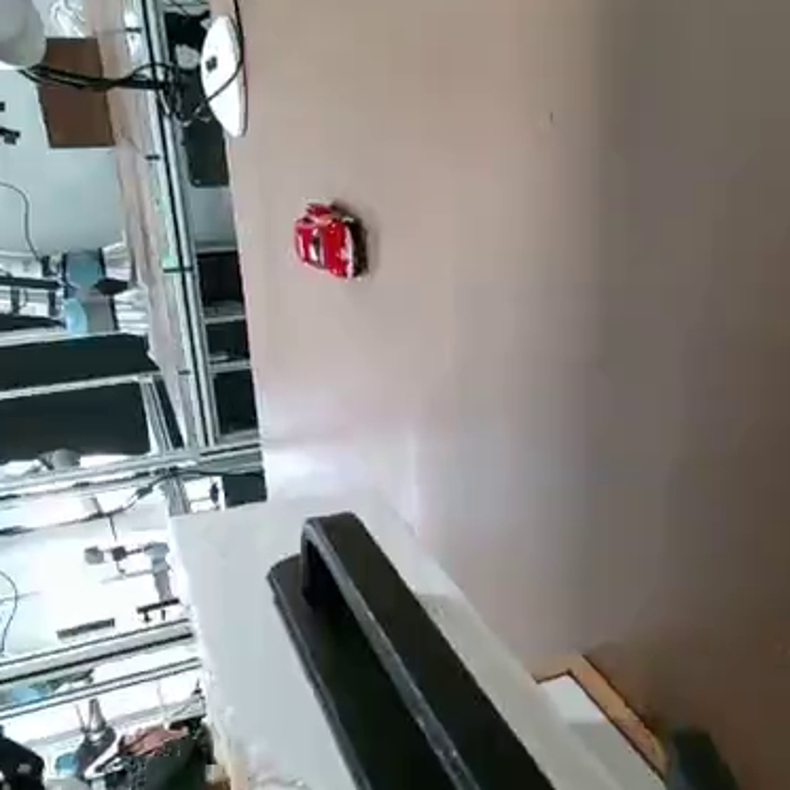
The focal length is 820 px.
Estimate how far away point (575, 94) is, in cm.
34.5
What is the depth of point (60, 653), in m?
1.430
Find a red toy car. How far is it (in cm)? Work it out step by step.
Location: (331, 244)
Endpoints: (330, 206), (330, 272)
Span in the image = 272 - 206 = 66 px
Actual span ≈ 5.5 cm
Distance from the camera = focal length × actual span / span in the image = 820 × 5.5 / 66 = 68.3 cm
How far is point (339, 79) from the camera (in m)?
0.626
